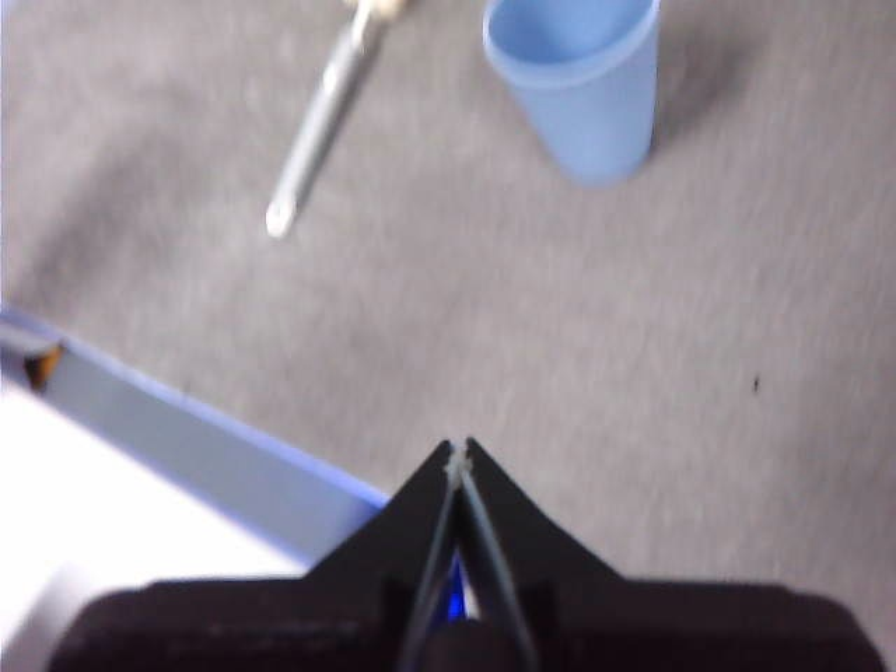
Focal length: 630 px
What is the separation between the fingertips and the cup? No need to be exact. 208 mm
